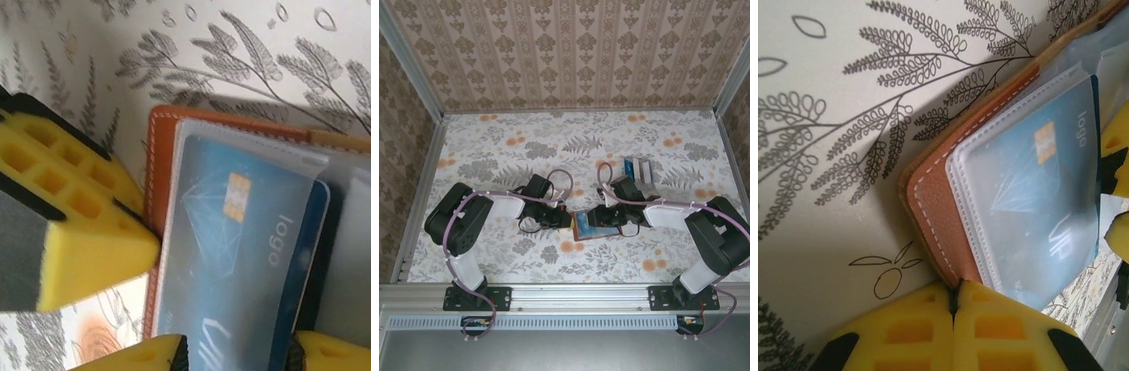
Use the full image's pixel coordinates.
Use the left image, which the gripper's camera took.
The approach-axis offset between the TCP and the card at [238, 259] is 2 centimeters.
